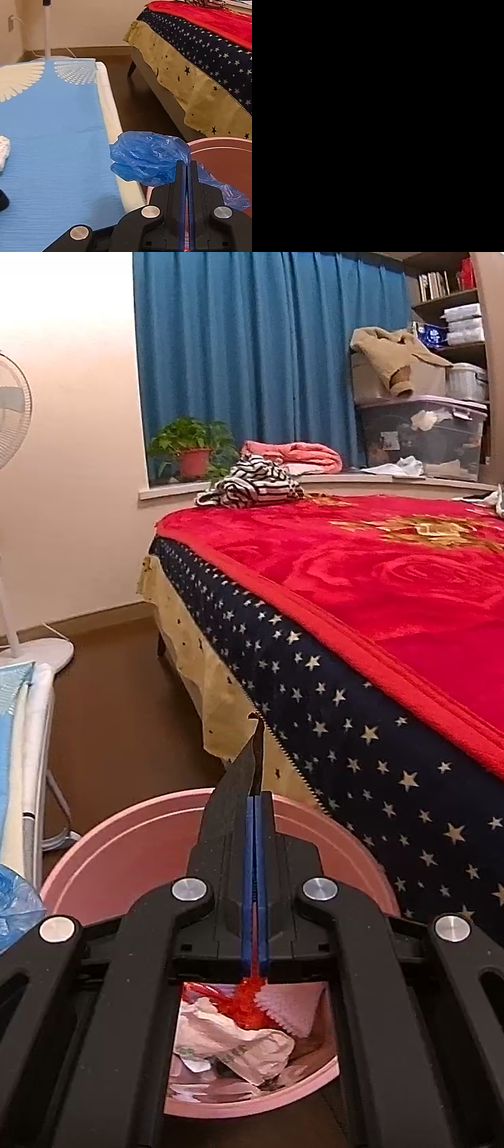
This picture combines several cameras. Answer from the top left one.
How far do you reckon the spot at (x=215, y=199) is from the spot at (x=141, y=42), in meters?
About 1.012 m.
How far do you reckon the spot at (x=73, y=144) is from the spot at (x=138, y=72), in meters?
About 1.127 m.
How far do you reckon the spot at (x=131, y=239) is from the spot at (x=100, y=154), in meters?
About 0.227 m.
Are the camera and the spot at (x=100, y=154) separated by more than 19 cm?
Yes.
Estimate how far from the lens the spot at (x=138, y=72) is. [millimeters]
About 1371 mm.
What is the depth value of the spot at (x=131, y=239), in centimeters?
About 6.9 cm.
